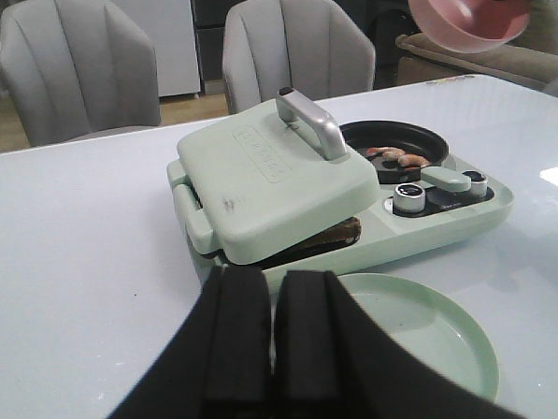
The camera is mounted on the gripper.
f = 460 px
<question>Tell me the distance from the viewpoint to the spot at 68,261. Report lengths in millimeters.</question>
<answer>The depth is 542 mm.</answer>
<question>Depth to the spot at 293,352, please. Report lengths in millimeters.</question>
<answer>Its depth is about 87 mm.</answer>
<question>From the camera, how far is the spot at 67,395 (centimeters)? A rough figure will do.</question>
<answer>About 39 cm.</answer>
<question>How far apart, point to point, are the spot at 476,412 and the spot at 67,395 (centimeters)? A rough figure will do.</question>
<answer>About 40 cm apart.</answer>
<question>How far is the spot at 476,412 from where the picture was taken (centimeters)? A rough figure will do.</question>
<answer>6 cm or so.</answer>
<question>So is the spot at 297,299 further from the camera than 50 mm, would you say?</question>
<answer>Yes.</answer>
